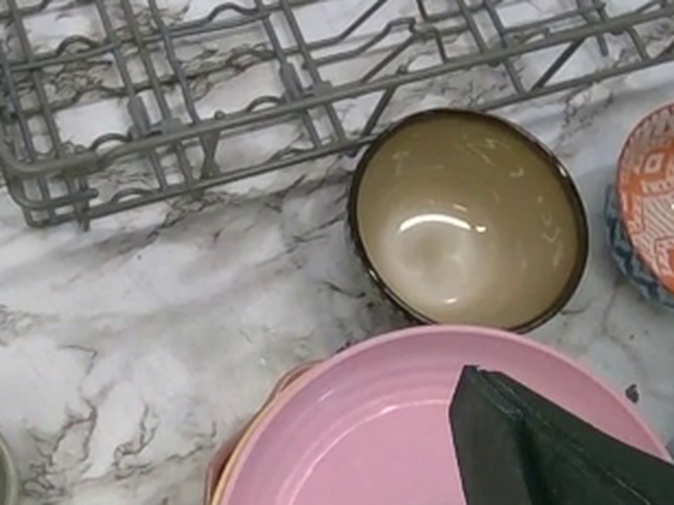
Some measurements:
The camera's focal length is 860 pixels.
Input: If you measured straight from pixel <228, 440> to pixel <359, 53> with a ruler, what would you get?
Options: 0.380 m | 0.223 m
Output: 0.223 m
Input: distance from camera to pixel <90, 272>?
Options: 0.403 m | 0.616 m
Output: 0.403 m
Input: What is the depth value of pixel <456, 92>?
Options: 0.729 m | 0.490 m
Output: 0.490 m
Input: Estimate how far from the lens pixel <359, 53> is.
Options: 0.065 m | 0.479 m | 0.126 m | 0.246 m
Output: 0.479 m
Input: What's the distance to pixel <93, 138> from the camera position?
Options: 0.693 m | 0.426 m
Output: 0.426 m
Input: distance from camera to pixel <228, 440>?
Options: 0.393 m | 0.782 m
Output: 0.393 m
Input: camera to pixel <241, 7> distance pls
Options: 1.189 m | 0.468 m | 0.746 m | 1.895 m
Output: 0.468 m
